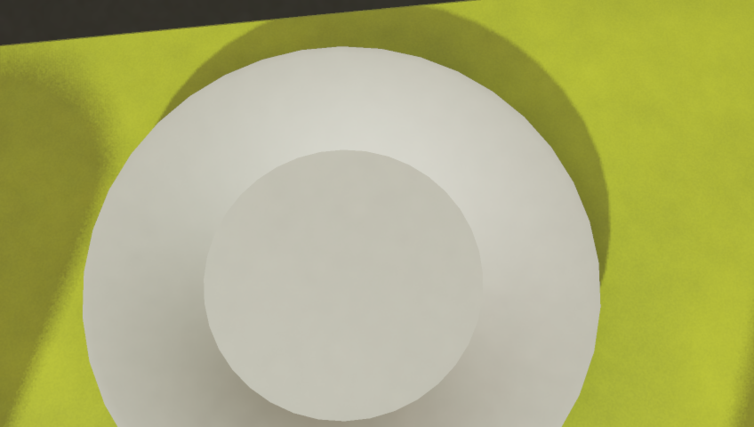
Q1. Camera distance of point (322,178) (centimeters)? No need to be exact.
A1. 27 cm

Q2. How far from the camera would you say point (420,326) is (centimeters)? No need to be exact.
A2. 25 cm

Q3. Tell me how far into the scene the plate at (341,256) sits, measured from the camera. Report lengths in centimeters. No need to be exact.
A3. 26 cm

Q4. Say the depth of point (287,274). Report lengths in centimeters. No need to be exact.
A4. 26 cm

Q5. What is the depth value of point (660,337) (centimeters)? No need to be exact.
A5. 25 cm

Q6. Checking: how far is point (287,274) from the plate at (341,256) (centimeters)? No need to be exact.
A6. 2 cm

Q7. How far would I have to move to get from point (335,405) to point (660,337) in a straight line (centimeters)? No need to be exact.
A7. 11 cm

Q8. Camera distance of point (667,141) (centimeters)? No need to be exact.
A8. 28 cm

